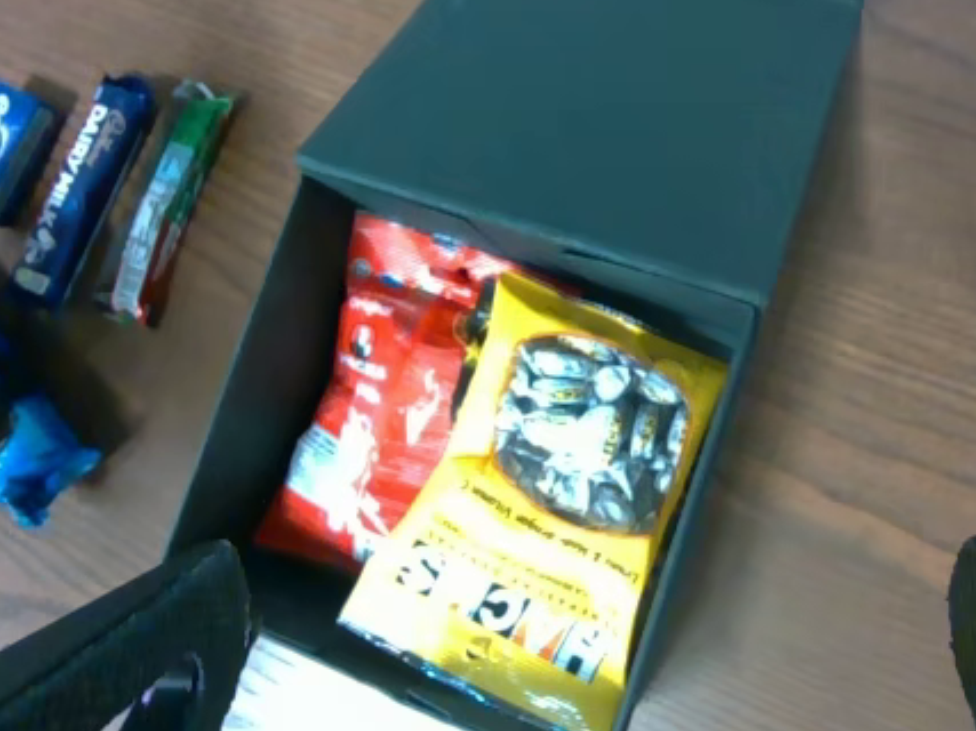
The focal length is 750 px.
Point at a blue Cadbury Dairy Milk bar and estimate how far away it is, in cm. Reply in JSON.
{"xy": [120, 119], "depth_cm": 40.3}
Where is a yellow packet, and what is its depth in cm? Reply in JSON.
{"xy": [499, 583], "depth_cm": 28.8}
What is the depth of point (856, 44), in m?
0.351
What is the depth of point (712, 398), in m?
0.314
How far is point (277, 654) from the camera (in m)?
0.367
